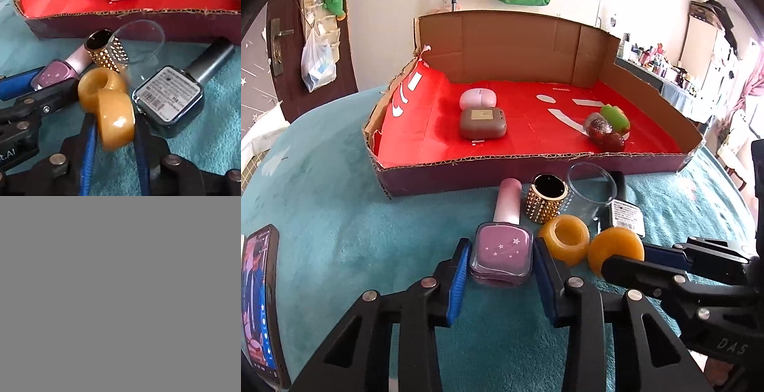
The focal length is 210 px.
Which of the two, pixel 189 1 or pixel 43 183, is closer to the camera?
pixel 43 183

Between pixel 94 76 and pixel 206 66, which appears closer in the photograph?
pixel 206 66

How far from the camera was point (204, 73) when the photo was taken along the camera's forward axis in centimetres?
12.5

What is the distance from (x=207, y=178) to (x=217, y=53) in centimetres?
8.4

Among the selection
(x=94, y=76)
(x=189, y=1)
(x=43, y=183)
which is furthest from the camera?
(x=189, y=1)

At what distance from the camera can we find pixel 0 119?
0.354ft

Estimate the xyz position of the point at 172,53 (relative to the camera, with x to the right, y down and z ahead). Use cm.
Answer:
(4.1, -3.3, 15.7)

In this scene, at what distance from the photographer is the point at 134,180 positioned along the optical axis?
4.61 inches

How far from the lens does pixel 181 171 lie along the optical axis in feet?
0.250

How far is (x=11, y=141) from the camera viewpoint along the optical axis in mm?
91

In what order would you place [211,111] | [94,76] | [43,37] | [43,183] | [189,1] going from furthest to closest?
[43,37], [189,1], [94,76], [211,111], [43,183]

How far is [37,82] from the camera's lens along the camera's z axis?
0.550 feet

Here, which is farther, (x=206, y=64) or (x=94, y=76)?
(x=94, y=76)

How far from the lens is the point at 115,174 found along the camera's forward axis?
0.123 meters

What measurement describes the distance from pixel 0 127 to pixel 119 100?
2.60 inches

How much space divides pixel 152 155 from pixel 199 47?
0.101m

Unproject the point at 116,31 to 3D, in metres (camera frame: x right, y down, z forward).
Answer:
(-0.003, -0.047, 0.147)

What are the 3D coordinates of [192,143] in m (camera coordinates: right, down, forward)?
(0.042, 0.027, 0.117)

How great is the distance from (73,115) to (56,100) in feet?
0.075

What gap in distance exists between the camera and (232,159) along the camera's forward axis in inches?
4.03

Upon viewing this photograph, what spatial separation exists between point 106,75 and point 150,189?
9.0 centimetres

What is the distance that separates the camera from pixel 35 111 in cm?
12.3
